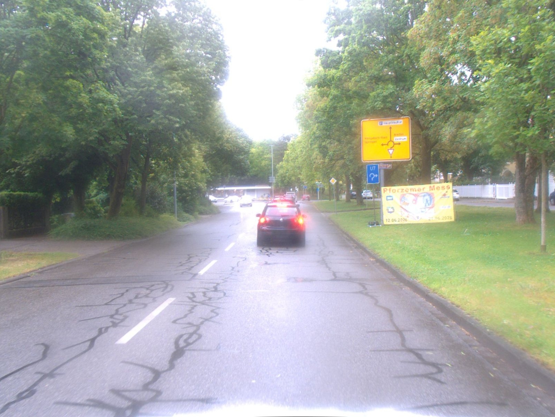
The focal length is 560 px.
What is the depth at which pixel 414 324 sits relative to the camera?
24.1 ft

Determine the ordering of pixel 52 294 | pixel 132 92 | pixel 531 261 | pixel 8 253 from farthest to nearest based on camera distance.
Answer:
pixel 132 92
pixel 8 253
pixel 531 261
pixel 52 294

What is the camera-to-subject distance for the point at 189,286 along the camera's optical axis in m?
10.5

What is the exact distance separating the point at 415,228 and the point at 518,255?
10.6m

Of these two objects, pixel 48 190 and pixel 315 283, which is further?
pixel 48 190

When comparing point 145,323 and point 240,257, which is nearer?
point 145,323

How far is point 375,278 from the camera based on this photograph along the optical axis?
1191 cm

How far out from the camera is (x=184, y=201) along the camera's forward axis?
145 feet

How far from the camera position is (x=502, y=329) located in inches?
249

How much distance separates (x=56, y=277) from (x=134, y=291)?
3754 mm

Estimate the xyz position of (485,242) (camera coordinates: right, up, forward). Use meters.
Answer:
(6.09, -0.94, 16.24)

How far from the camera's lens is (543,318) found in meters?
6.55

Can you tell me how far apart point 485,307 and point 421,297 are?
7.21 feet

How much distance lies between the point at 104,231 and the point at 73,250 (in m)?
4.58

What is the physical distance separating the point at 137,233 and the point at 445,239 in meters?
14.3

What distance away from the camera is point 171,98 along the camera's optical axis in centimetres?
2085

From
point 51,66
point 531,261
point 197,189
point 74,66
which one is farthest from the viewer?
point 197,189

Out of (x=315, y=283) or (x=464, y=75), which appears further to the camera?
(x=464, y=75)

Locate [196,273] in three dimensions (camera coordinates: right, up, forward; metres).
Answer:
(-1.77, -1.36, 12.41)

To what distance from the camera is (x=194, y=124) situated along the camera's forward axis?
833 inches

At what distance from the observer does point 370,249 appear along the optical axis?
1754 centimetres

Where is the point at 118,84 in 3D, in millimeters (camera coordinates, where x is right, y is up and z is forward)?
(-6910, 5123, 24612)

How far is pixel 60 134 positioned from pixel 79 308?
7872mm
